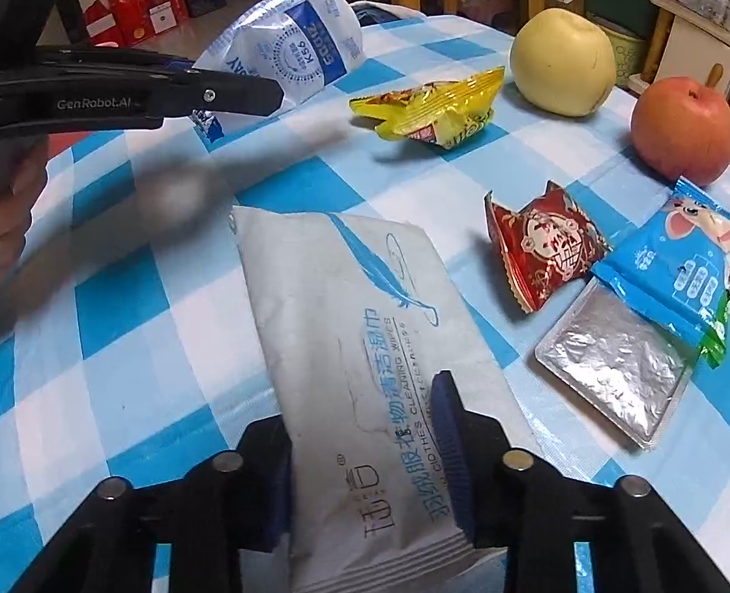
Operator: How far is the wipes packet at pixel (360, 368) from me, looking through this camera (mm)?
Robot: Around 116 mm.
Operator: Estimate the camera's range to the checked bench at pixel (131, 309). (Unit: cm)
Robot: The checked bench at pixel (131, 309) sits about 17.8 cm away.
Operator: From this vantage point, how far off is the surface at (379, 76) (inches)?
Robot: Its depth is about 11.5 in.
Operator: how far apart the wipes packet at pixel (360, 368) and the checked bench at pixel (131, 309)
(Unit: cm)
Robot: Just about 13.3 cm.
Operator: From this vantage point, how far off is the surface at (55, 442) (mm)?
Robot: Maybe 138 mm.
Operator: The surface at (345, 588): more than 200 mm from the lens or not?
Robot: no
